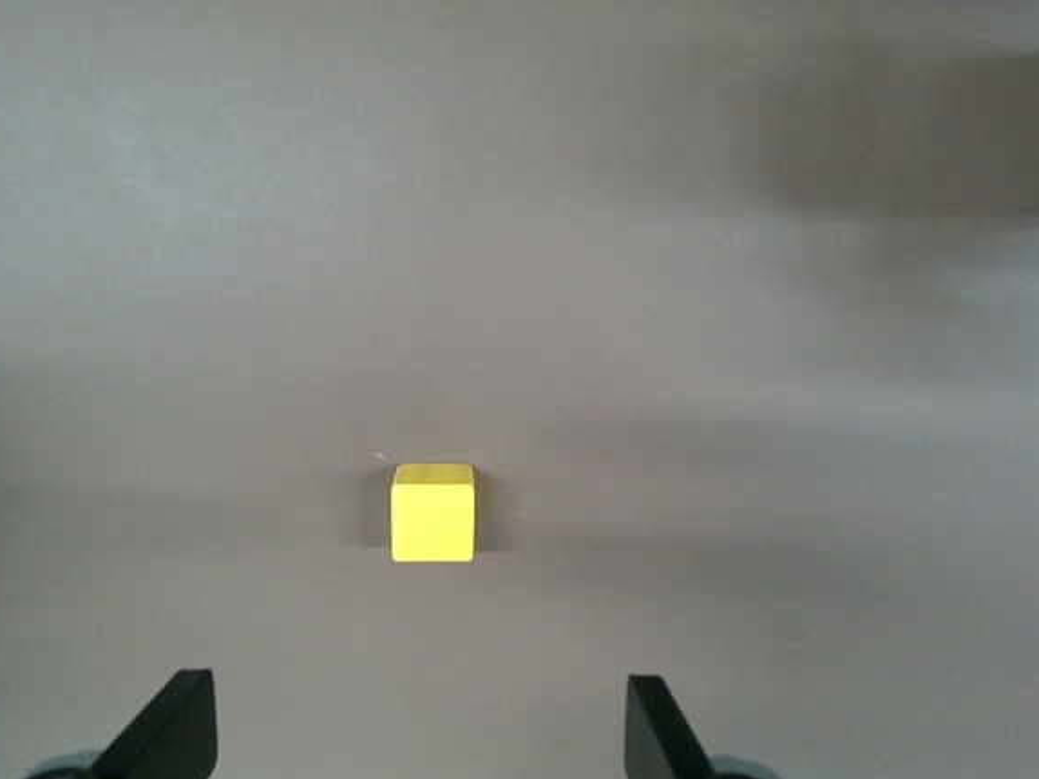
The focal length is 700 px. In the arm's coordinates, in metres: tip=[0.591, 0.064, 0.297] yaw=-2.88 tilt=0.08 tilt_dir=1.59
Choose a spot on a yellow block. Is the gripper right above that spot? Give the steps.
Yellow block: at (429, 493)
Where the gripper would land: (460, 440)
Offset right in the image ≈ -0.018 m
Offset up in the image ≈ -0.023 m
Image right, in the arm's axes = (cos(yaw), sin(yaw)) = (cos(-2.88), sin(-2.88)) = (-0.966, -0.259)
Image up, in the arm's axes = (-sin(yaw), cos(yaw)) = (0.259, -0.966)
Move = offset right * image right + offset up * image up = -0.018 * (-0.966, -0.259) + (-0.023) * (0.259, -0.966) = (0.011, 0.027) m
Target = tip + move = (0.591, 0.064) + (0.011, 0.027) = (0.602, 0.091) m
Distance to move = sqrt(0.011^2 + 0.027^2) = 0.029 m
Lined up (within 0.02 m)? 0.029 >= 0.02, so no
